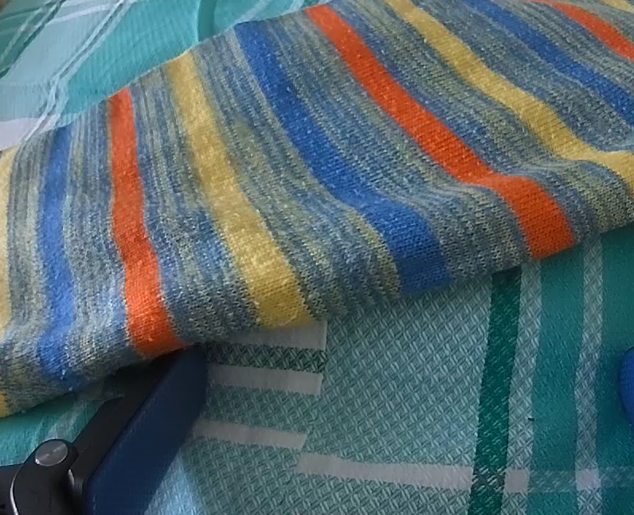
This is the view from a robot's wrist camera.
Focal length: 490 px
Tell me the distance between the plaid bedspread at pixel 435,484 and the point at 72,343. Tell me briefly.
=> Roughly 8.0 centimeters in a straight line.
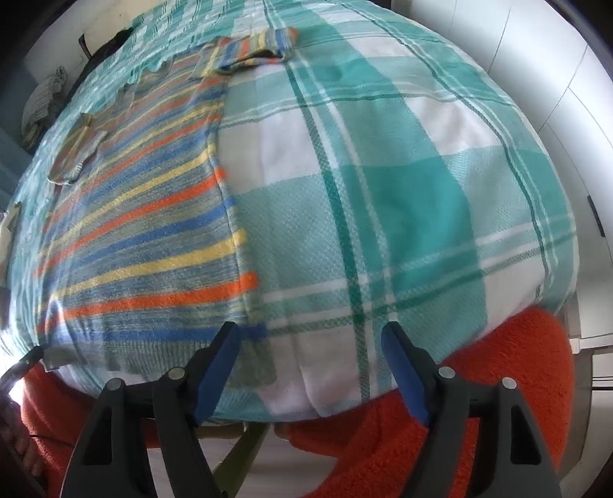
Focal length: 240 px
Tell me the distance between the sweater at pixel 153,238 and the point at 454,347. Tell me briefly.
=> Roughly 21.6 centimeters in a straight line.
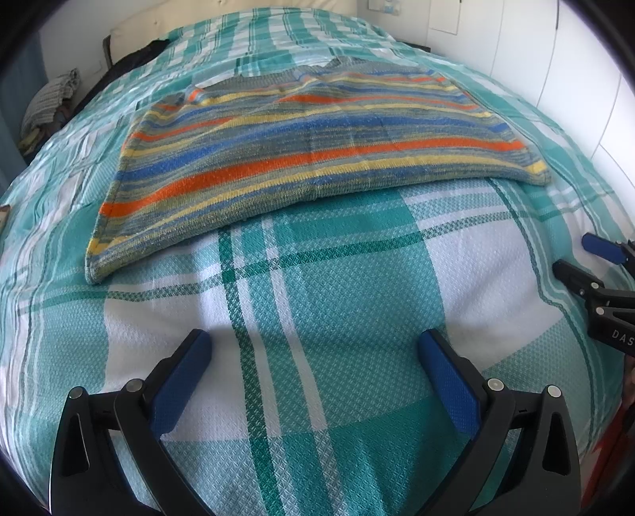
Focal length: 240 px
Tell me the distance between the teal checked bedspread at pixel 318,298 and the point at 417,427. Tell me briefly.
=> Roughly 6.8 centimeters in a straight line.
